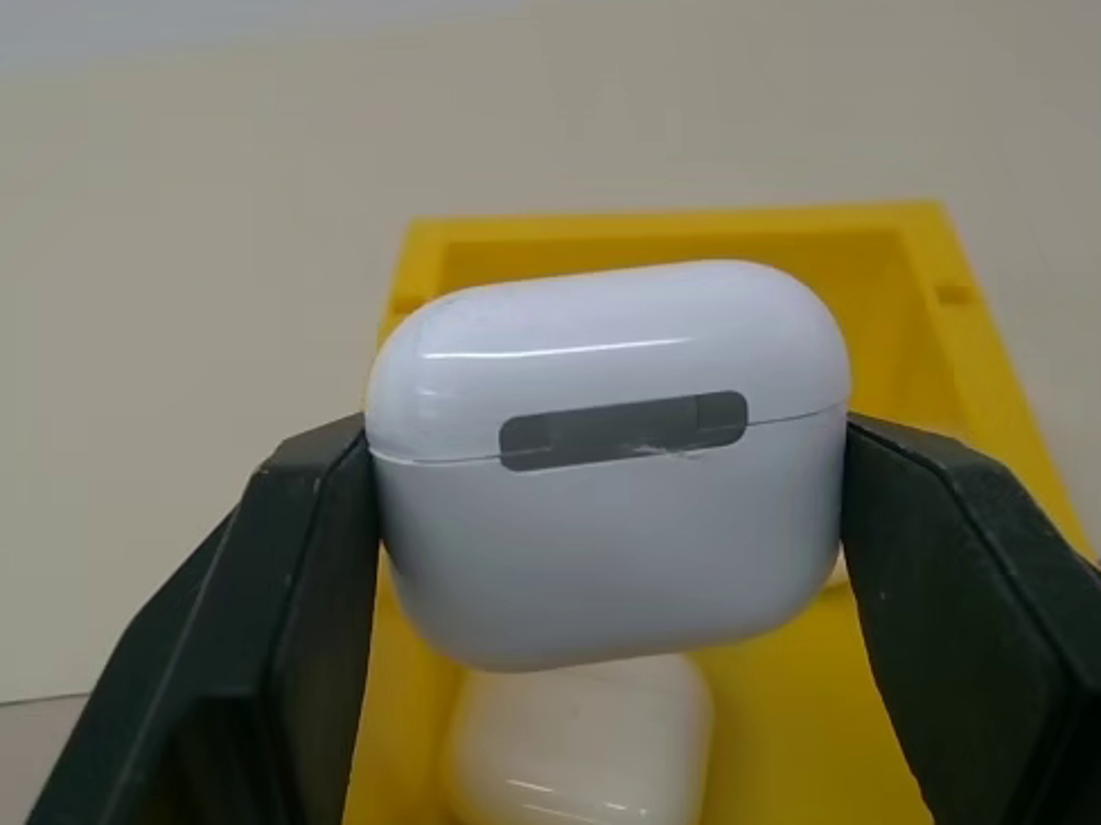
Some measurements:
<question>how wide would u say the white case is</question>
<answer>I'd say 1.9 inches.</answer>
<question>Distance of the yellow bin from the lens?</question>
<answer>I'd estimate 6.6 inches.</answer>
